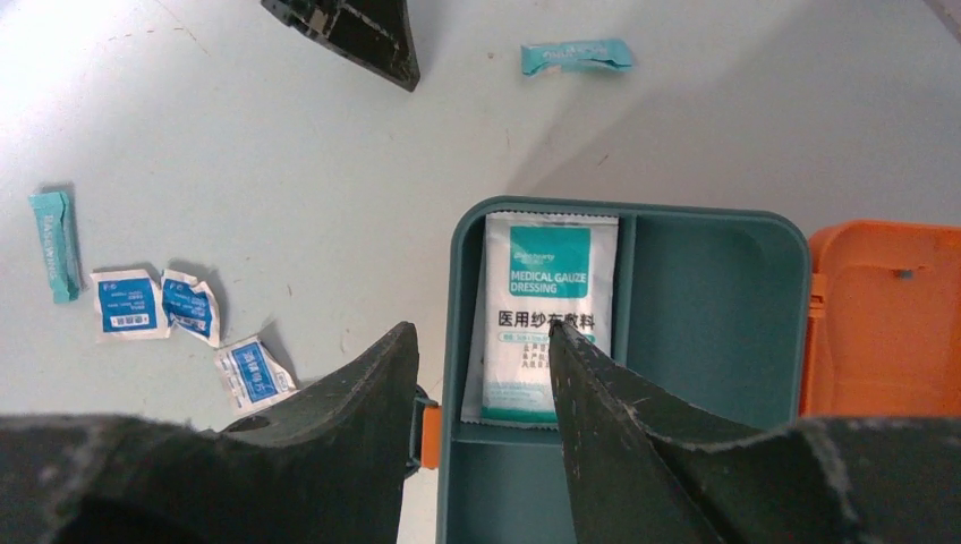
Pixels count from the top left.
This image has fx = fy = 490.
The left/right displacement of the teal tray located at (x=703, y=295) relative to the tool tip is 4 inches right.
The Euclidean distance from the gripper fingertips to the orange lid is 10 inches.
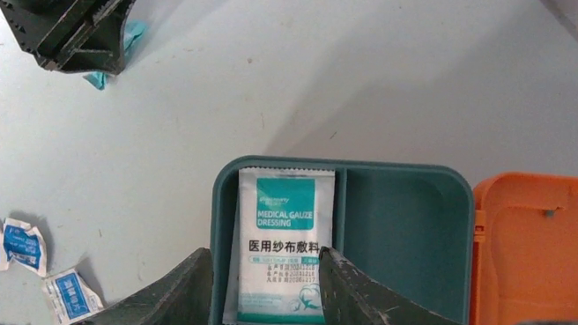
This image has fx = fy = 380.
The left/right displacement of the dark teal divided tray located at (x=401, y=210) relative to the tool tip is 3 inches right.
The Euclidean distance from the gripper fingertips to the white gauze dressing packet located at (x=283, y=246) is 3 inches.
